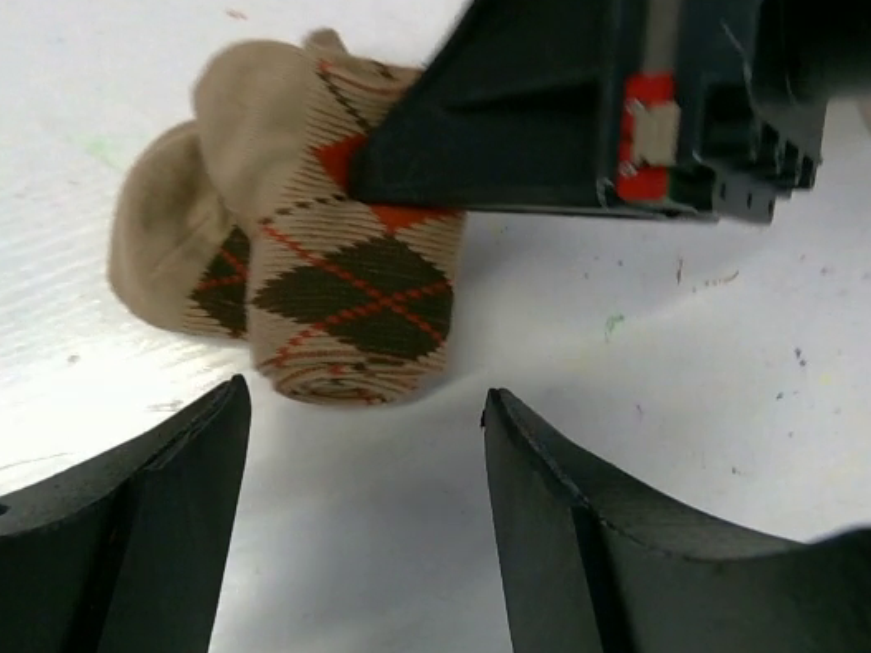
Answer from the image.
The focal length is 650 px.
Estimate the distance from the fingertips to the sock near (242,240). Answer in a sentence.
The distance separating the sock near (242,240) from the fingertips is 7.4cm.
